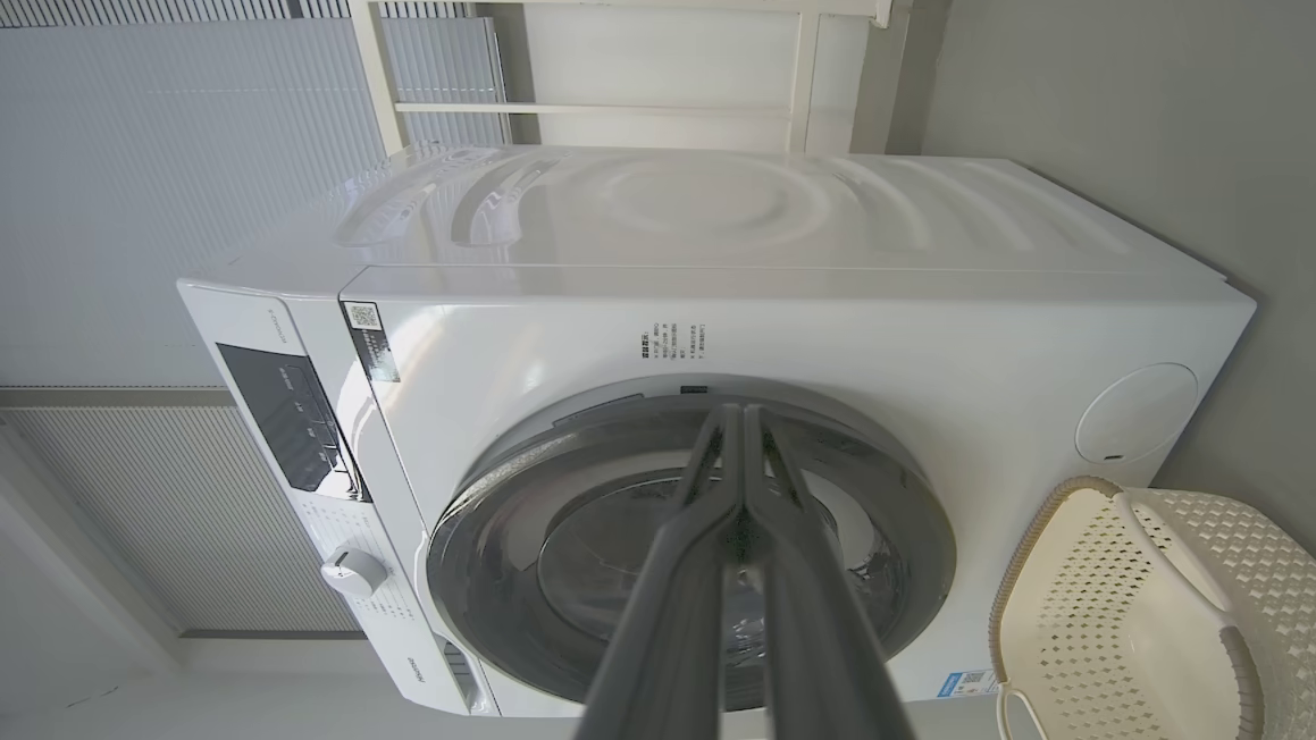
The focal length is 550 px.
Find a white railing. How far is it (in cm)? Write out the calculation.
Pixel: (804, 0)
Opposite edges: (357, 38), (816, 38)
Size in the image = 816 − 357 = 459 px
True size ≈ 79.4 cm
Distance = focal length × true size ÷ size in the image = 550 × 79.4 ÷ 459 = 95.1 cm
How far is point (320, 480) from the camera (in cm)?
45.6
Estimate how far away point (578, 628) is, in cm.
55.5
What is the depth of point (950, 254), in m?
0.440
